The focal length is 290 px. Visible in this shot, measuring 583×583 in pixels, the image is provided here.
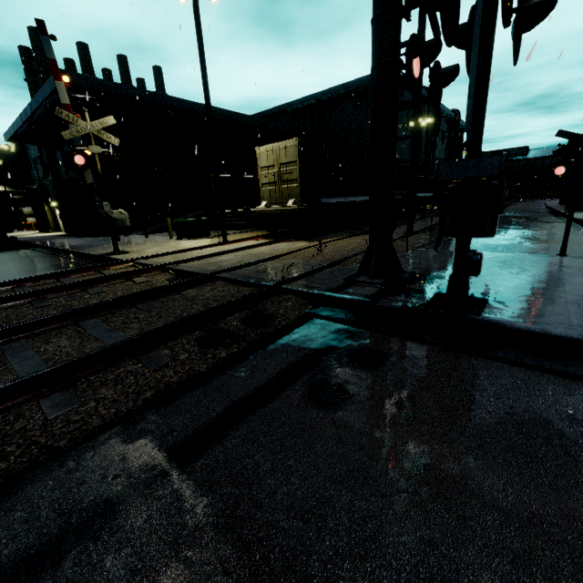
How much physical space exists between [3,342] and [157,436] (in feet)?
11.0

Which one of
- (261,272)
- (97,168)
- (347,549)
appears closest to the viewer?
(347,549)

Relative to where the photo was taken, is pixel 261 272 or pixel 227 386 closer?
pixel 227 386

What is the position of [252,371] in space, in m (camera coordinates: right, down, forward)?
(-0.45, 0.92, 3.37)

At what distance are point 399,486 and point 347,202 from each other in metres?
14.8

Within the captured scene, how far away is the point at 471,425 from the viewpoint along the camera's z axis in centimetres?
239

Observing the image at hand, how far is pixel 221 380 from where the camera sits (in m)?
3.23

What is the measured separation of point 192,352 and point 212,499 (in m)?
2.02

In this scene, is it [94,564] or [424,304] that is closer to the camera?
[94,564]

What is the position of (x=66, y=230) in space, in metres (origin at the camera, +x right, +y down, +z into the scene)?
(-22.18, -5.96, 28.67)

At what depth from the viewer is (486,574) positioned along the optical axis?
4.78ft

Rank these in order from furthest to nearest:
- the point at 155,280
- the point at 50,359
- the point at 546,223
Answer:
1. the point at 546,223
2. the point at 155,280
3. the point at 50,359

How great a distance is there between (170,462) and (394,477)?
1.64 m

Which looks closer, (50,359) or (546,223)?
(50,359)

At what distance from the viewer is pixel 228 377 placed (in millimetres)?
3273

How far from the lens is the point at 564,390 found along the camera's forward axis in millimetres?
2736

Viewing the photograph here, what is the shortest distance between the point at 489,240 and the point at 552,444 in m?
10.5

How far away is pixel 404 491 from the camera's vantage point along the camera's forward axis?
1.89m

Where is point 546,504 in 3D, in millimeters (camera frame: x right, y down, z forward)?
(1539, 1286, 1762)

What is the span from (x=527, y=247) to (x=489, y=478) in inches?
407

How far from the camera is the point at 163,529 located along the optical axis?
175 centimetres

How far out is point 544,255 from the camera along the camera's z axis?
703 cm

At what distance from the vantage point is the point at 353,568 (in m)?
1.51
